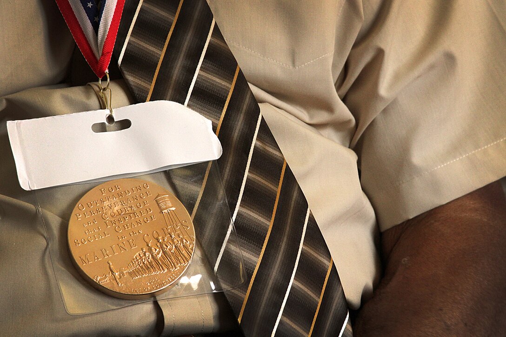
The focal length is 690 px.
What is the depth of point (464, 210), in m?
0.524
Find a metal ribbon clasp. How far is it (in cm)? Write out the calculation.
Position in the image: (105, 100)
Opposite edges: (105, 70), (110, 124)
Apparent size = sqrt((110 - 105)**2 + (124 - 70)**2) = 54 px
Physical size ~ 3.4 cm
Distance = focal length * physical size / apparent size = 690 * 3.4 / 54 = 43.4 cm
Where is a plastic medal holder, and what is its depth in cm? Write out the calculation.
Position in the image: (129, 218)
Opposite edges: (13, 121), (234, 287)
Apparent size = sqrt((234 - 13)**2 + (287 - 121)**2) = 276 px
Physical size ~ 16.3 cm
Distance = focal length * physical size / apparent size = 690 * 16.3 / 276 = 40.8 cm
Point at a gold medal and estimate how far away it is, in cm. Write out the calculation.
Position in the image: (131, 238)
Opposite edges: (70, 218), (190, 258)
Apparent size = sqrt((190 - 70)**2 + (258 - 218)**2) = 126 px
Physical size ~ 7.3 cm
Distance = focal length * physical size / apparent size = 690 * 7.3 / 126 = 40.0 cm
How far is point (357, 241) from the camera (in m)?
0.521
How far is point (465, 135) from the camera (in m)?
0.526
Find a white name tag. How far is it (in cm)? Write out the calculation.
Position in the image: (110, 149)
Opposite edges: (15, 154), (213, 132)
Apparent size = sqrt((213 - 15)**2 + (154 - 132)**2) = 199 px
Physical size ~ 12.1 cm
Distance = focal length * physical size / apparent size = 690 * 12.1 / 199 = 42.0 cm
